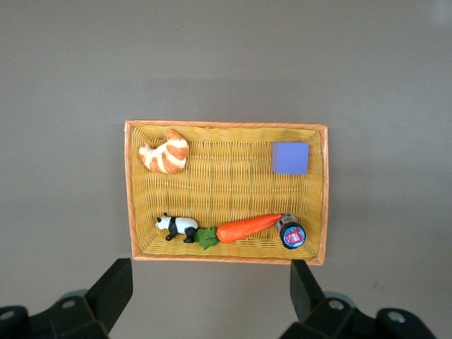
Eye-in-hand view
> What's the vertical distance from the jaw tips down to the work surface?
44.2 centimeters
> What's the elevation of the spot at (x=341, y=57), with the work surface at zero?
0.0 centimeters
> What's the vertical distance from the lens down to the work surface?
59.8 centimeters
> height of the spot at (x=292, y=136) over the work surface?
3.5 centimeters
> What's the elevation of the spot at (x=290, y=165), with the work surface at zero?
6.6 centimeters
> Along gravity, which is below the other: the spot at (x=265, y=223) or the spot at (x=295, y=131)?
The spot at (x=265, y=223)
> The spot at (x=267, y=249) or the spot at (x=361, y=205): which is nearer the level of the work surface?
The spot at (x=361, y=205)
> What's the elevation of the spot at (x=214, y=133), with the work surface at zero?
3.4 centimeters
